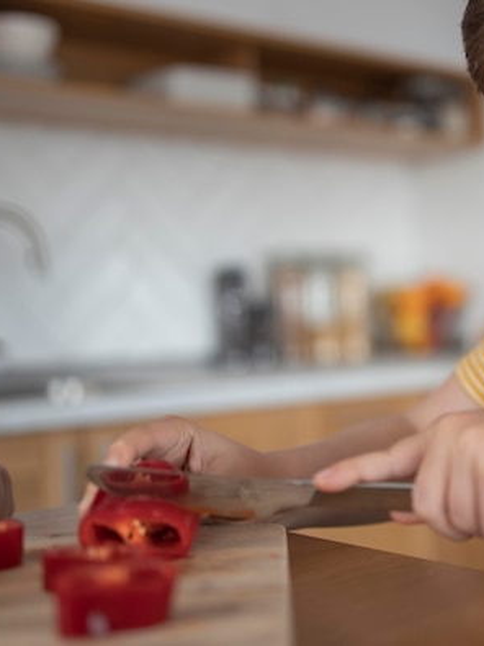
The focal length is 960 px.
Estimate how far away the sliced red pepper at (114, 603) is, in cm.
47.9
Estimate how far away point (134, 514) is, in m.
0.648
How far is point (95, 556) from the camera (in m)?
0.561
